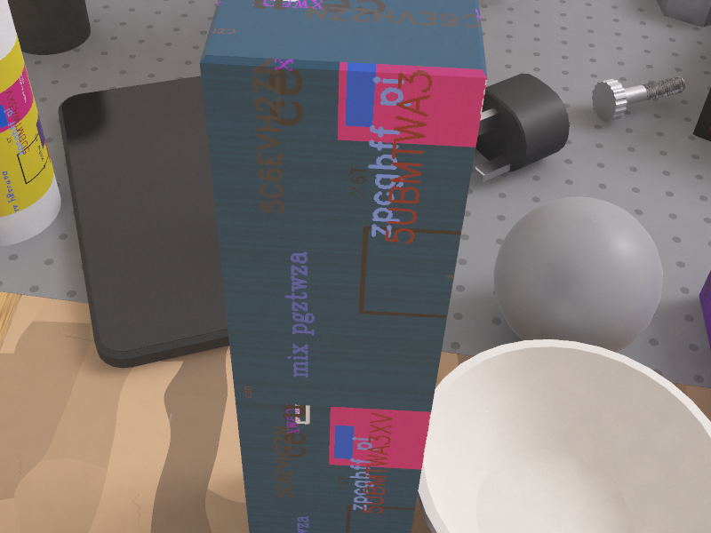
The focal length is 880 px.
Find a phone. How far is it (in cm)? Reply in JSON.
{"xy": [146, 220], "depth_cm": 34.9}
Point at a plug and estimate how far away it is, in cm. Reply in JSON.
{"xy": [519, 125], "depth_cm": 36.7}
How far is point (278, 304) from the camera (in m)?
0.155
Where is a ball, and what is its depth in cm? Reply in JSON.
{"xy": [579, 274], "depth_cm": 27.9}
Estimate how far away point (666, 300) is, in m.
0.340
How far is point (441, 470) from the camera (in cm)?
26.6
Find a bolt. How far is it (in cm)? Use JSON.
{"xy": [618, 97], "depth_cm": 40.5}
